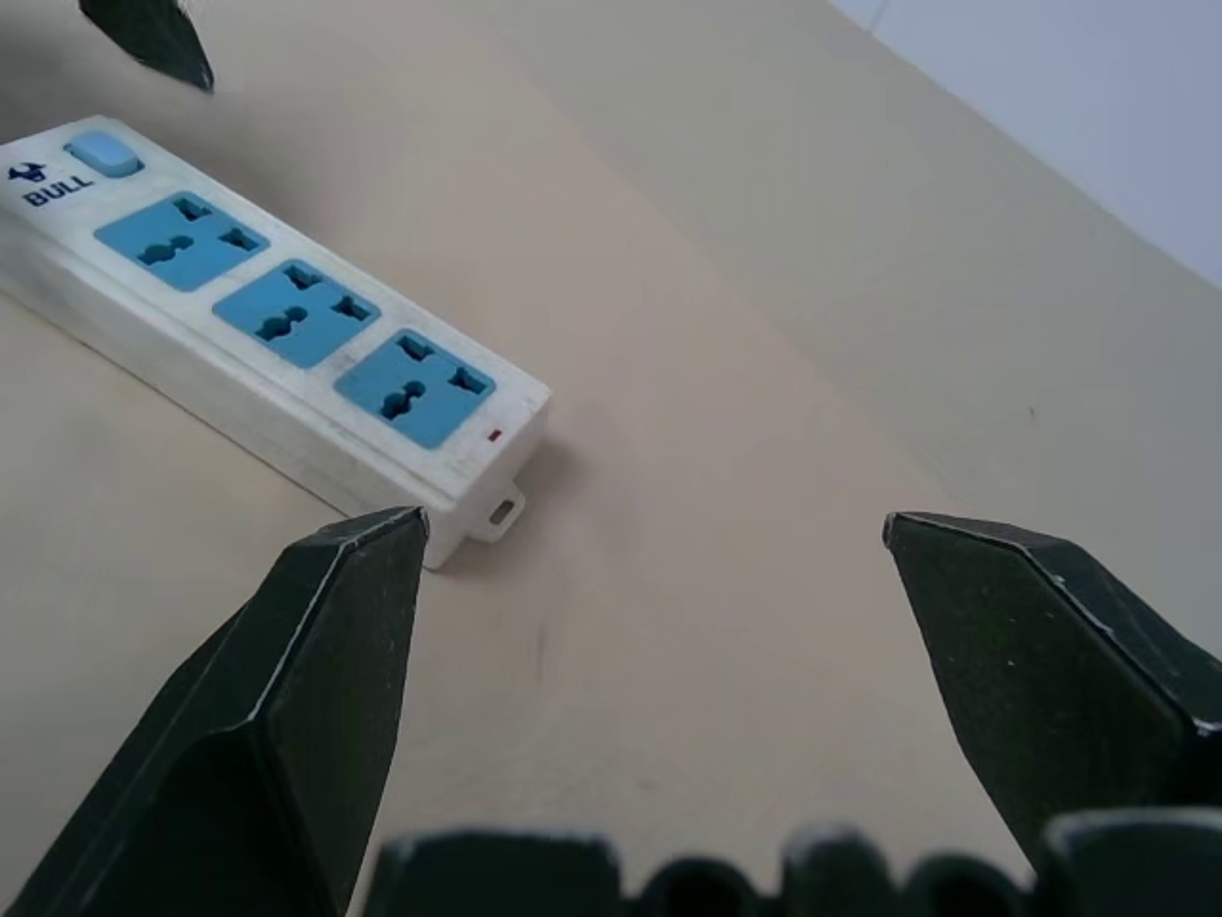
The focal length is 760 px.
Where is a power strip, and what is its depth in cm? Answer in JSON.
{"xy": [277, 342], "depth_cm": 19.1}
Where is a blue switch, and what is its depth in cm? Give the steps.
Pixel: (96, 148)
Opposite edges: (77, 135), (134, 171)
Size in pixels = √((134 - 77)² + (171 - 135)²) = 67 px
Real size ≈ 1.9 cm
Depth = focal length × real size / size in pixels = 760 × 1.9 / 67 = 21.6 cm
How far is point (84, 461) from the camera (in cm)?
18.8
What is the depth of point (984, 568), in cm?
7.9
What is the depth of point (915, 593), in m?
0.095
